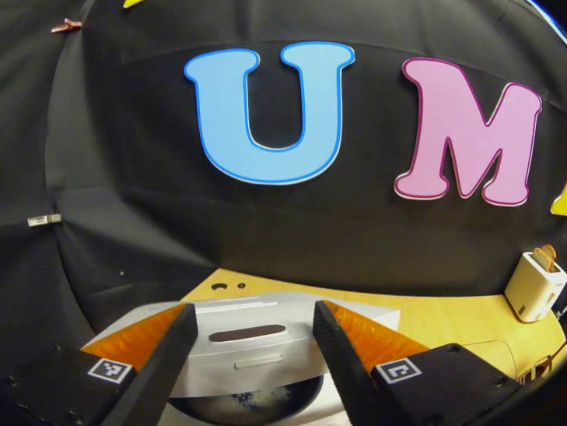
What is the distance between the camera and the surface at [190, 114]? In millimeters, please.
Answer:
459 mm
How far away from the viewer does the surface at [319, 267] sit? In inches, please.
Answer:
22.8 in
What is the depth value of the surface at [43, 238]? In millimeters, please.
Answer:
451 mm
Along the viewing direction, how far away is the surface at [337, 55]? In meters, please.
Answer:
0.347 m
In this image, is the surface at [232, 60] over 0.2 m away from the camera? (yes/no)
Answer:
yes
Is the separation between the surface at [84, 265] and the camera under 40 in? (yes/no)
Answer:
yes
